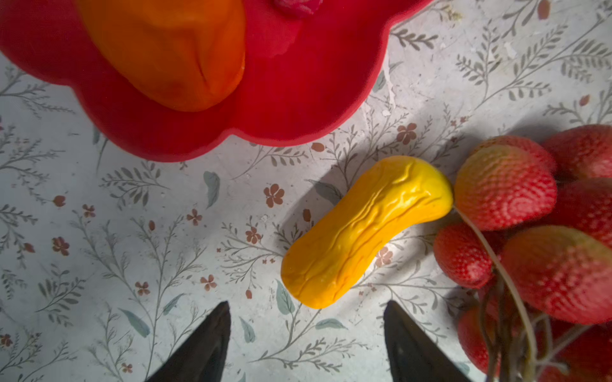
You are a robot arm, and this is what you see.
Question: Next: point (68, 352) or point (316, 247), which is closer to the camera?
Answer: I'd say point (316, 247).

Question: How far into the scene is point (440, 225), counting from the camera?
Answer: About 0.160 m.

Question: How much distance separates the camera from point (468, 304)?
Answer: Roughly 0.170 m.

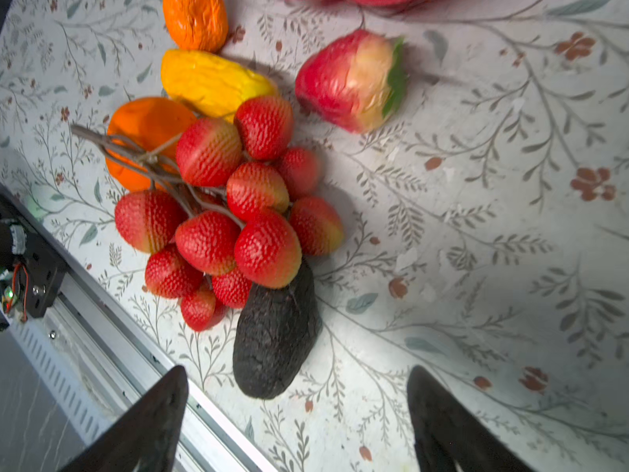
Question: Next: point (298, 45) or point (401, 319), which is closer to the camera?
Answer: I'd say point (401, 319).

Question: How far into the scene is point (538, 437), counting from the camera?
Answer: About 0.153 m.

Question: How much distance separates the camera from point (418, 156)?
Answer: Roughly 0.181 m.

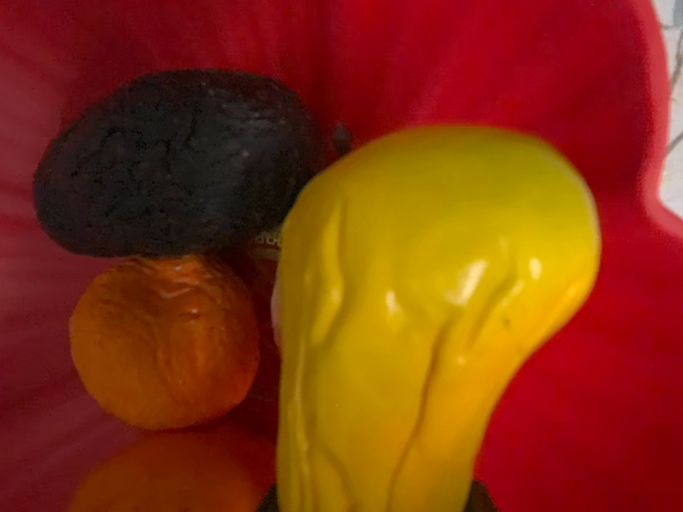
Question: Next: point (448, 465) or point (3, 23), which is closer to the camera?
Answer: I'd say point (448, 465).

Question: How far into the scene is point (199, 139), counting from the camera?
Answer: About 0.119 m.

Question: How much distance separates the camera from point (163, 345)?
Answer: Roughly 0.137 m.

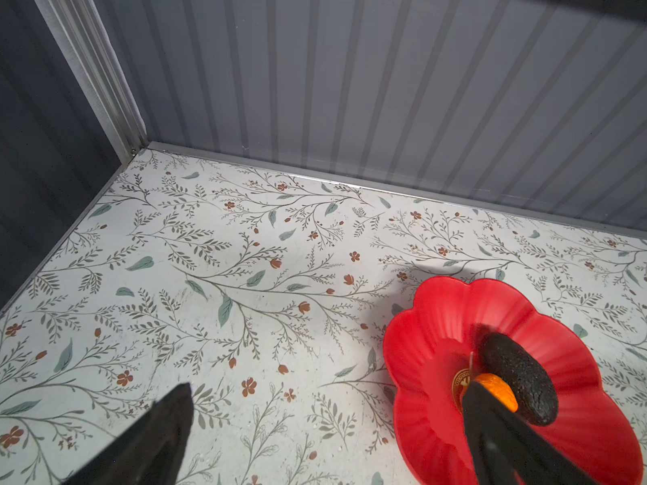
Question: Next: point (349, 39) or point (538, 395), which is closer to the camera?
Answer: I'd say point (538, 395).

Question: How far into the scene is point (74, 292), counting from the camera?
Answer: About 0.329 m.

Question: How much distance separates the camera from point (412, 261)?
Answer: Roughly 0.415 m.

